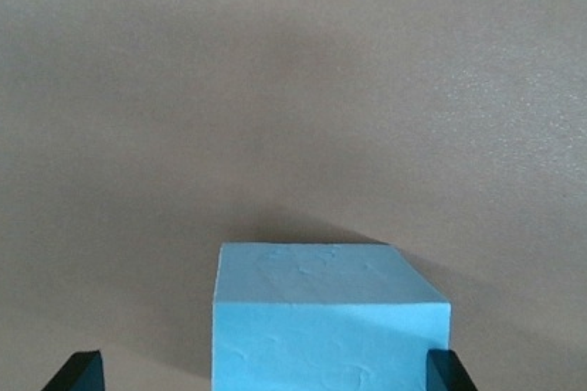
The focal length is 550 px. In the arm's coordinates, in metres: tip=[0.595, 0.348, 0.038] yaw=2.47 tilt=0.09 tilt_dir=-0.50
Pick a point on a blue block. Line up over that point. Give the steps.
Blue block: pixel (328, 327)
Spot straight below the gripper: (265, 359)
Gap right in the picture ≈ 0.019 m
Gap up in the picture ≈ 0.019 m
Picture right, in the arm's axes = (cos(yaw), sin(yaw)) = (cos(2.47), sin(2.47)) = (-0.783, 0.622)
Picture up, in the arm's axes = (-sin(yaw), cos(yaw)) = (-0.622, -0.783)
Move = gap right · picture right + gap up · picture up = 0.019 · (-0.783, 0.622) + 0.019 · (-0.622, -0.783) = (-0.027, -0.003) m
New position = tip + move = (0.595, 0.348) + (-0.027, -0.003) = (0.568, 0.345) m
Length of the move = √((-0.027)² + (-0.003)²) = 0.027 m
Lined up before the move (within 0.02 m)? 0.027 ≥ 0.02, so no
